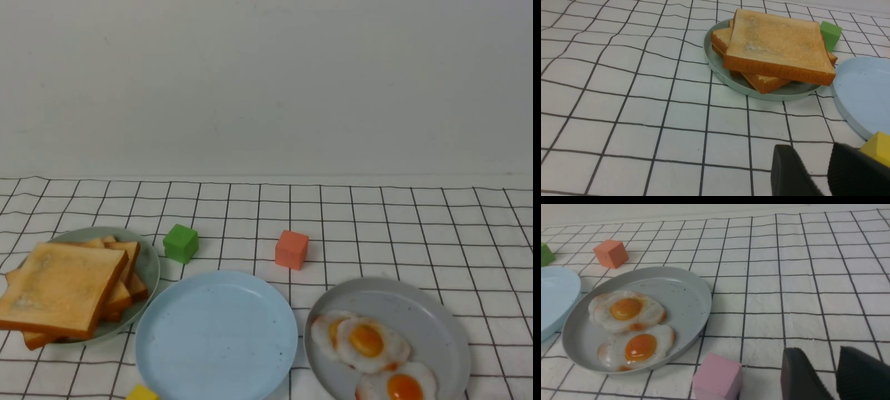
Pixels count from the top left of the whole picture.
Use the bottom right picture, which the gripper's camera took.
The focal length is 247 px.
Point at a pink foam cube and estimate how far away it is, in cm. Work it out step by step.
Pixel: (716, 378)
Endpoints: (693, 376), (742, 376)
Apparent size = 742 - 693 = 49 px
Physical size ≈ 4.5 cm
Depth = focal length * physical size / apparent size = 247 * 4.5 / 49 = 22.7 cm
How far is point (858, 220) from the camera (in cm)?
45.6
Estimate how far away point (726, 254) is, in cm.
42.2
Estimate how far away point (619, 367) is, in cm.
27.1
